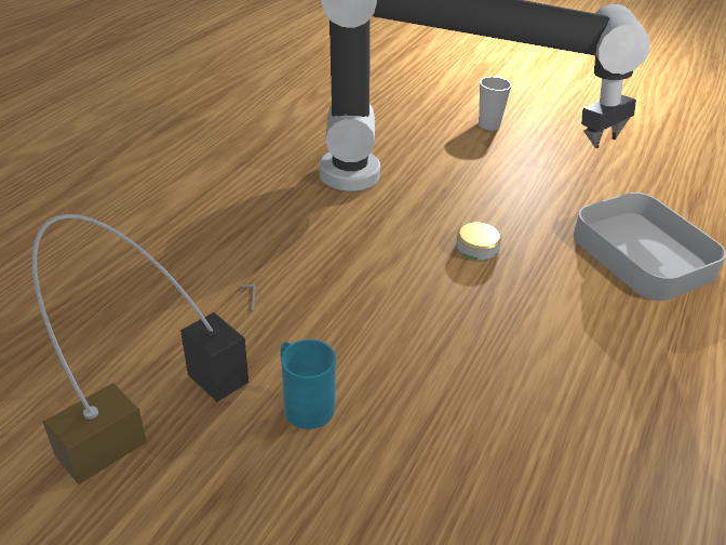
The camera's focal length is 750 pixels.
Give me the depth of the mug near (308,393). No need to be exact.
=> 104 cm
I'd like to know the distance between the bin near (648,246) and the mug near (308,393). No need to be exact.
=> 80 cm
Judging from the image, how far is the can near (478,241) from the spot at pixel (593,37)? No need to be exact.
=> 45 cm
